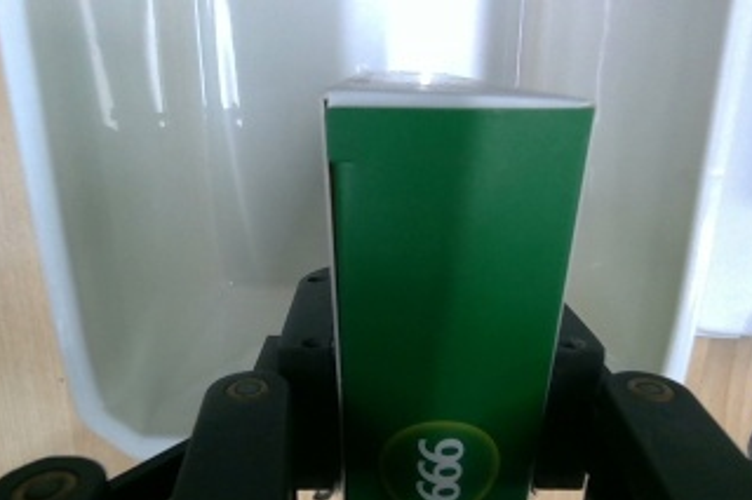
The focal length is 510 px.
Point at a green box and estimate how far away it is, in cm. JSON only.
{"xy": [457, 156], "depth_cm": 6.2}
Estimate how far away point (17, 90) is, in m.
0.117
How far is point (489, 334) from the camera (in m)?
0.070
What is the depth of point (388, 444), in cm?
7.7
